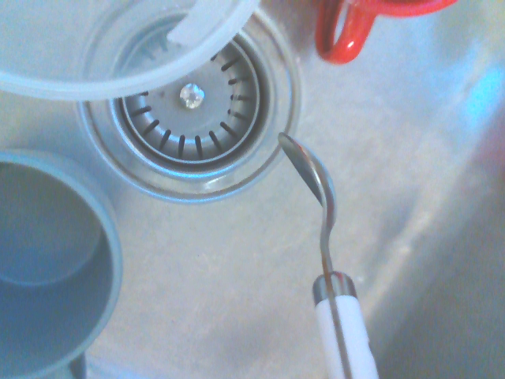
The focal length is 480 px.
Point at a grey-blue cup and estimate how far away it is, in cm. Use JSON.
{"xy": [48, 260], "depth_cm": 27.1}
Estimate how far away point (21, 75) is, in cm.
17.2
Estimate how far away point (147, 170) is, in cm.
27.0
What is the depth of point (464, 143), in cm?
29.1
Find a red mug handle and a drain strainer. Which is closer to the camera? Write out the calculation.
Red mug handle: at (347, 35), depth: about 23.4 cm
Drain strainer: at (185, 106), depth: about 27.6 cm
Depths: 23.4 < 27.6
Answer: red mug handle
